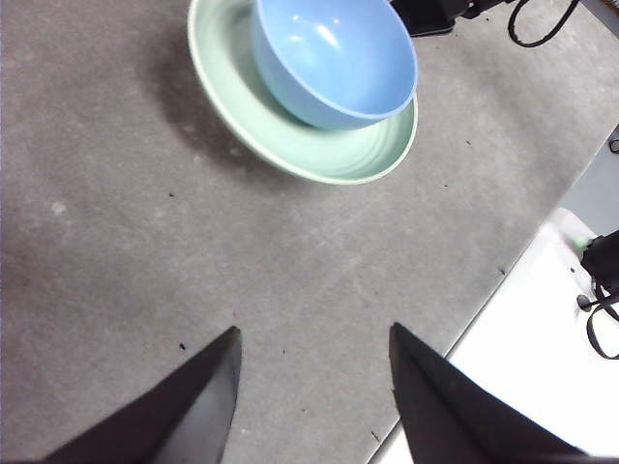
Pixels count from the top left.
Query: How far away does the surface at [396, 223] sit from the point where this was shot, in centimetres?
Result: 42.8 centimetres.
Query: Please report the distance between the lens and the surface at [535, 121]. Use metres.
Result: 0.591 metres.
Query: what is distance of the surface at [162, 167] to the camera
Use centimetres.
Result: 36.0 centimetres.
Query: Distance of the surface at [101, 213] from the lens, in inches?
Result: 12.9 inches.
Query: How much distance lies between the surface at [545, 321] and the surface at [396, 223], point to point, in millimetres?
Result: 181 millimetres.
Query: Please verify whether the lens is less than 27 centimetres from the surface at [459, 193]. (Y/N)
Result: N.
